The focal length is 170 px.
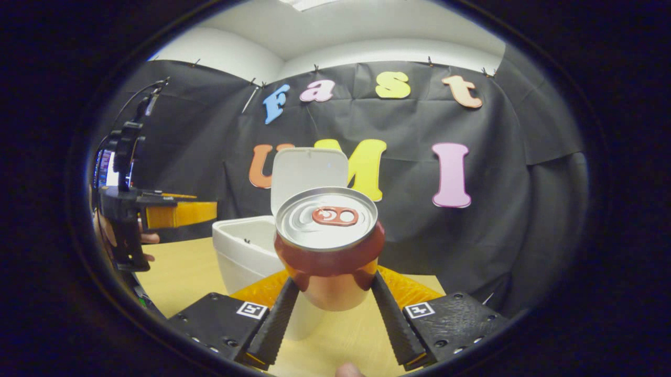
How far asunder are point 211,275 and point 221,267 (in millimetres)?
354

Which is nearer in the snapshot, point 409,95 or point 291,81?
point 409,95

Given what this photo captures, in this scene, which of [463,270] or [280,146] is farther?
[280,146]

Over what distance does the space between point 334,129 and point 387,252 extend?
2.266ft

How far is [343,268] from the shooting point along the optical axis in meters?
0.077

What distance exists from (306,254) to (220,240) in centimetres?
22.2

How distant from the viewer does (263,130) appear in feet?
3.130

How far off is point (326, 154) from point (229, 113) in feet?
3.950

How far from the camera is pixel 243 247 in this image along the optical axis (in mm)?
192

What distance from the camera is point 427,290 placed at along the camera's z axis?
8.3 cm

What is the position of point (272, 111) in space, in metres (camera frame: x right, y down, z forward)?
(-0.446, -0.642, 0.947)

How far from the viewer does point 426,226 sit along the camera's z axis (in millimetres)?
568

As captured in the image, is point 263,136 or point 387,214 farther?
point 263,136

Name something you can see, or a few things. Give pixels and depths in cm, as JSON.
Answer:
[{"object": "bin", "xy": [244, 251], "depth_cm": 19.2}, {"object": "red pop can", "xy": [328, 246], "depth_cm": 7.5}]

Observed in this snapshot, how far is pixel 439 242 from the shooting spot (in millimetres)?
551

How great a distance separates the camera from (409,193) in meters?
0.606

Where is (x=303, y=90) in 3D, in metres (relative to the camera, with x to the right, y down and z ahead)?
(-0.225, -0.774, 0.881)

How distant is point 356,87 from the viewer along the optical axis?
0.745 m
